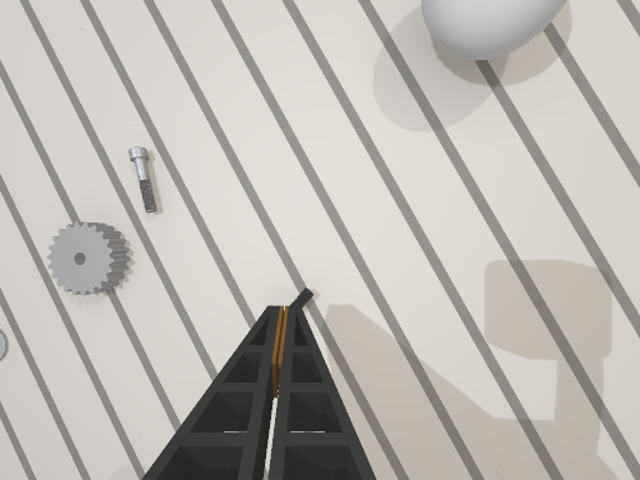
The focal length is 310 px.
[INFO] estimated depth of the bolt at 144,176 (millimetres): 168
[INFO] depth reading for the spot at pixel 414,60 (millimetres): 157
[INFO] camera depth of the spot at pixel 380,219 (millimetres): 159
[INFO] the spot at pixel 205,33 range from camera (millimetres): 171
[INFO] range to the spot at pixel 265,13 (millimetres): 166
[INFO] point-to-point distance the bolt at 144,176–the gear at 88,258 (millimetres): 53
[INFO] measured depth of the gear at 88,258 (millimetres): 167
